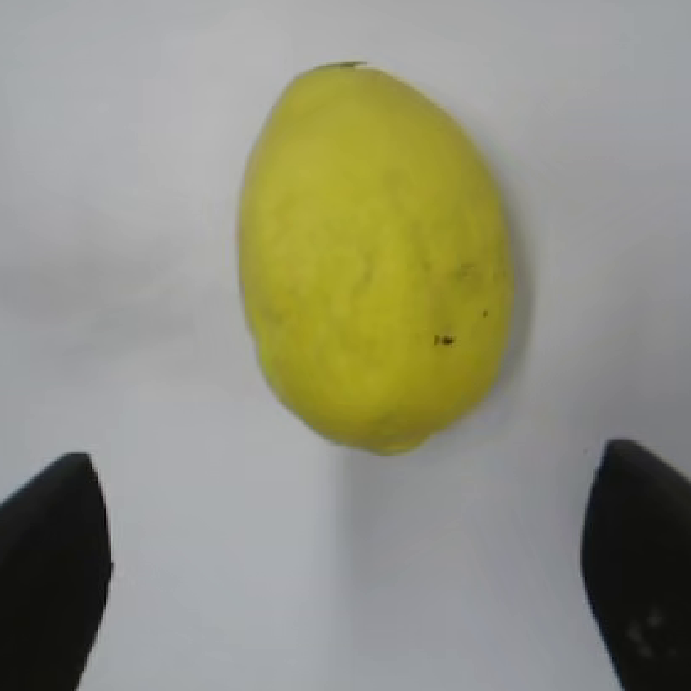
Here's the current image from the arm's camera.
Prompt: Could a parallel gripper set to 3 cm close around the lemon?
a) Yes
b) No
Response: b

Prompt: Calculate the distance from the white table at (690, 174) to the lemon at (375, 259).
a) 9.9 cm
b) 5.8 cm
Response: a

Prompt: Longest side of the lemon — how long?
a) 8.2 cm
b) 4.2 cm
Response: a

